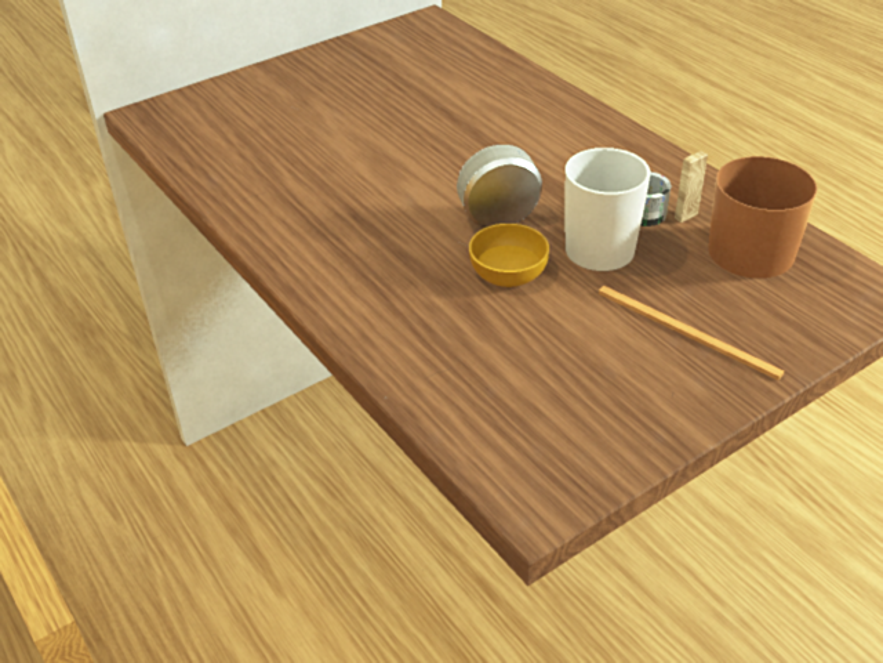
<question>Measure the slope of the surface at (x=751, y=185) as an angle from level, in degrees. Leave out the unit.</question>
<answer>87</answer>
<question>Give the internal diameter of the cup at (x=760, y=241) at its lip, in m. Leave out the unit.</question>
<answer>0.092</answer>
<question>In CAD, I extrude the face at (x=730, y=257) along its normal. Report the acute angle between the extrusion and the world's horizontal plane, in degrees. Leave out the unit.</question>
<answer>4</answer>
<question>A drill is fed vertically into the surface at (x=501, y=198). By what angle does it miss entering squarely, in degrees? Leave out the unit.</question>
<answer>90</answer>
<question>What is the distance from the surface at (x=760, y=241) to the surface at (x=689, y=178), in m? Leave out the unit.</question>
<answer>0.111</answer>
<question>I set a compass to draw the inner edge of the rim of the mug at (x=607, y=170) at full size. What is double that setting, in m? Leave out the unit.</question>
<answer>0.076</answer>
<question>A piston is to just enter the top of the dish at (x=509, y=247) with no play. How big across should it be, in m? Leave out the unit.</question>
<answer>0.075</answer>
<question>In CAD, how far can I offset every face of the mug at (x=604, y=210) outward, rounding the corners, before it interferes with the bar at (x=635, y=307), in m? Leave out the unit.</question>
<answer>0.029</answer>
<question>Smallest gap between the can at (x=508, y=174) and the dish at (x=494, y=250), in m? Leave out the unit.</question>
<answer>0.025</answer>
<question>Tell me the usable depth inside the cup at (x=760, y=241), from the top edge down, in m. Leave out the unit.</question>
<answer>0.078</answer>
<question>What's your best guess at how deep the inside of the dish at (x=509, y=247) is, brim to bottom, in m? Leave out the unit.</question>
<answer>0.022</answer>
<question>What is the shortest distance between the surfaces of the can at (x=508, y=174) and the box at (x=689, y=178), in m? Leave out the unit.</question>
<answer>0.142</answer>
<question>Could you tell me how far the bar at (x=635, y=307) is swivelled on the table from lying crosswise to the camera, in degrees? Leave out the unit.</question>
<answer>41</answer>
